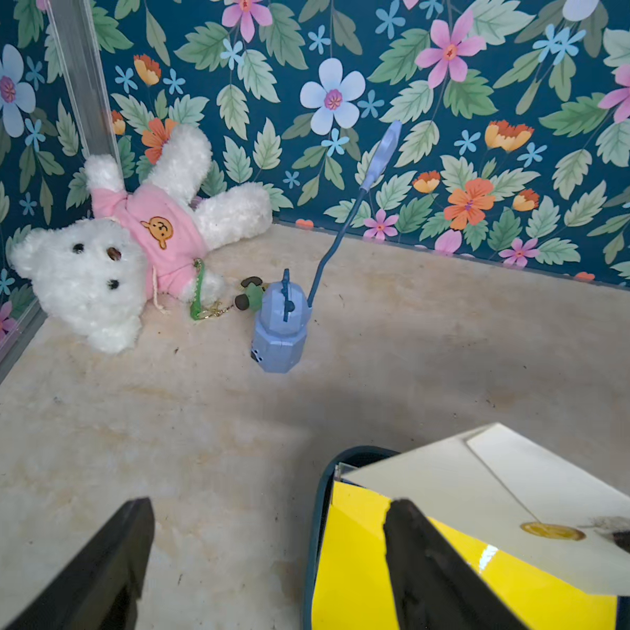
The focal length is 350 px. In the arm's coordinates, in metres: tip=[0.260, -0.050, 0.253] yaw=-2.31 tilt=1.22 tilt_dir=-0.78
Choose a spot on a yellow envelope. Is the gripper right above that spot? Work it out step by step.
Yellow envelope: at (351, 602)
Going straight down, the gripper lands at: (236, 613)
Error right in the image: about 0.074 m
Error up in the image: about 0.000 m
Image right, in the arm's axes = (cos(yaw), sin(yaw)) = (cos(-2.31), sin(-2.31)) = (-0.674, -0.739)
Image up, in the arm's axes = (-sin(yaw), cos(yaw)) = (0.739, -0.674)
Move = error right * image right + error up * image up = 0.074 * (-0.674, -0.739) + 0.000 * (0.739, -0.674) = (-0.050, -0.055) m
Goal = tip + move = (0.260, -0.050) + (-0.050, -0.055) = (0.210, -0.105) m
Distance to move = sqrt((-0.050)^2 + (-0.055)^2) = 0.074 m
Lined up (within 0.02 m)? 0.074 >= 0.02, so no
